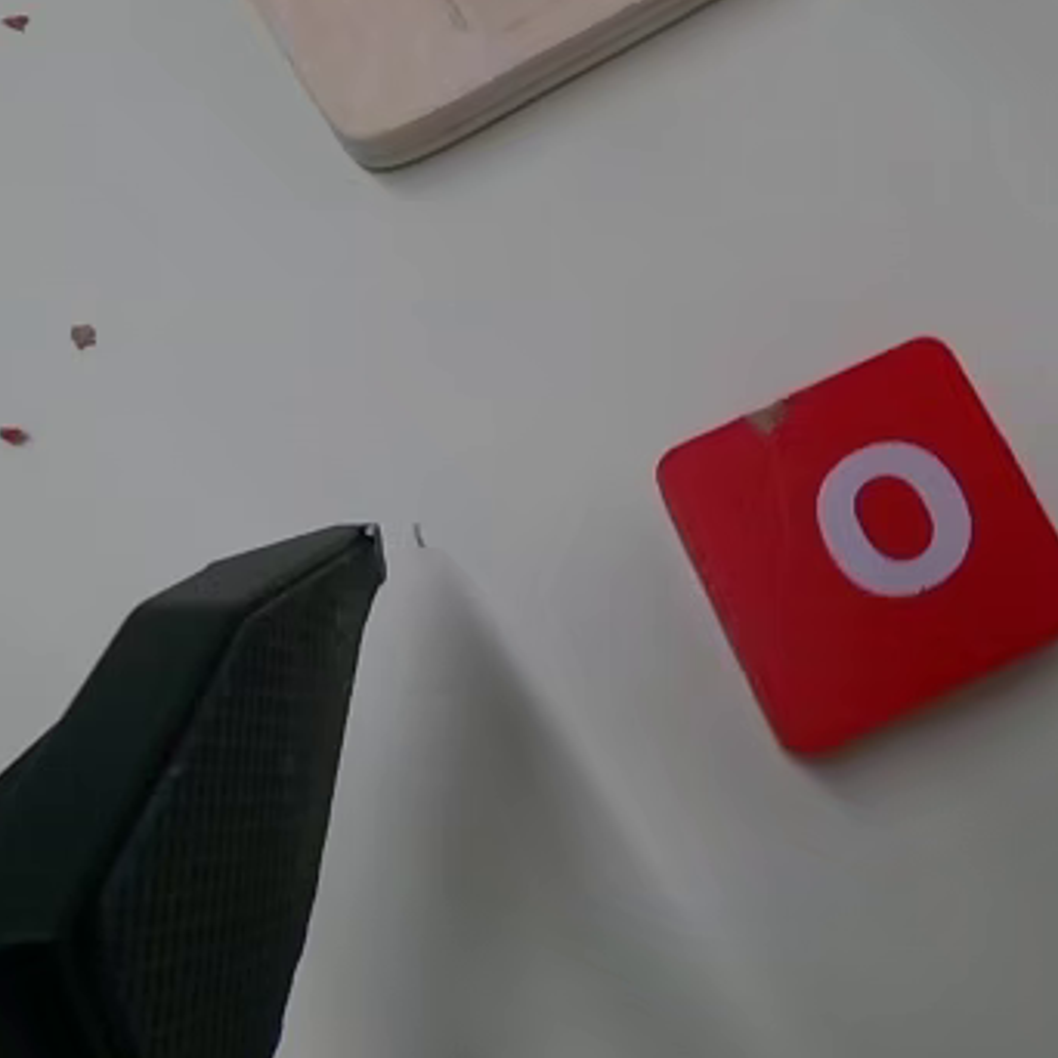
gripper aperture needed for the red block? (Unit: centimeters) 2.8 centimetres
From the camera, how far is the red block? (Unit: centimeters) 10.1 centimetres
